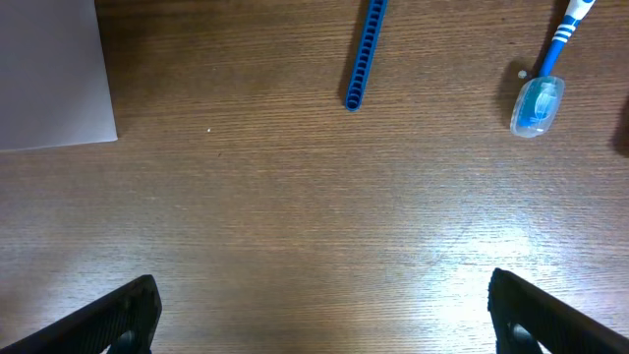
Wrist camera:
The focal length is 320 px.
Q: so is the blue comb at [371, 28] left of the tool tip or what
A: No
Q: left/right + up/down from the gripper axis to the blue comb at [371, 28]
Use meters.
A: The gripper should go 0.038 m right and 0.073 m up.
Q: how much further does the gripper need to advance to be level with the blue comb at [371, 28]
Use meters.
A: Still 0.158 m.
